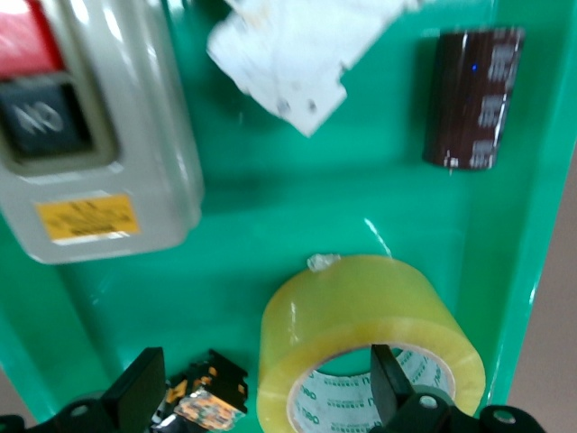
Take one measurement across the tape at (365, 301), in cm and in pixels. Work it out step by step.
Real size ≈ 9.7 cm
Edges: (261, 344), (471, 344)
Size in the image = 471 - 261 = 210 px
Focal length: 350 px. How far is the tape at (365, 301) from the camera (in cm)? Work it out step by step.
Distance from the camera = focal length * real size / size in the image = 350 * 9.7 / 210 = 16.2 cm
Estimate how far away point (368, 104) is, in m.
0.150
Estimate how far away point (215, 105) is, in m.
0.146
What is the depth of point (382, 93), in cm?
14.8
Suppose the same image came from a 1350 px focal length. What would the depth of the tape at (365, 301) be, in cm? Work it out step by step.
Distance from the camera = focal length * real size / size in the image = 1350 * 9.7 / 210 = 62.4 cm
